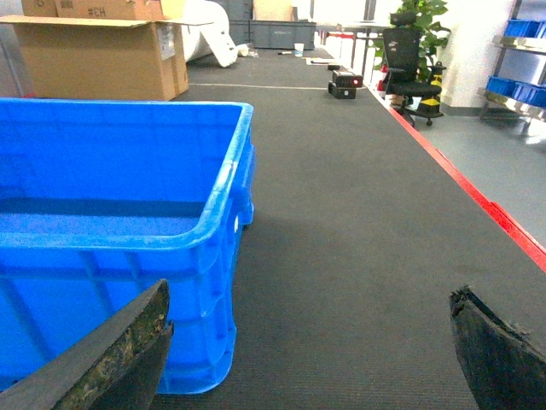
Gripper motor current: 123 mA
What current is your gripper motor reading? My gripper motor current reads 123 mA.
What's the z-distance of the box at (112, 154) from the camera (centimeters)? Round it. Approx. 50 cm.
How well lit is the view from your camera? The view is brightly lit, with strong light coming from the background.
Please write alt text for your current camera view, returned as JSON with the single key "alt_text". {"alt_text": "A robot gripper's view of a dark work surface with a blue plastic bin on the left and cardboard boxes behind it."}
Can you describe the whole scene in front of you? I see a dark grey work surface with a large blue plastic bin on the left and the two dark tips of my gripper at the lower edges. Cardboard boxes and other items sit further back, and a black office chair and a green plant are visible in the background. On the right, a red strip runs along the edge of the surface, with blue bins on a rack beyond it.
